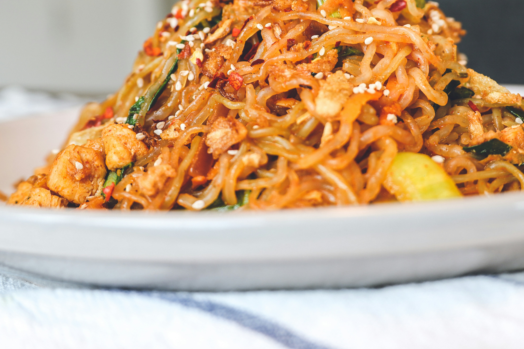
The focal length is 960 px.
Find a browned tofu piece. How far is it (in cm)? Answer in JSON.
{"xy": [77, 173], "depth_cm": 28.0}
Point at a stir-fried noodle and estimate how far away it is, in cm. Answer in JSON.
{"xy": [299, 106], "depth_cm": 27.1}
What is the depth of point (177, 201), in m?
0.267
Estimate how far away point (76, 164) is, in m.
0.281
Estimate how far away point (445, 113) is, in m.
0.288
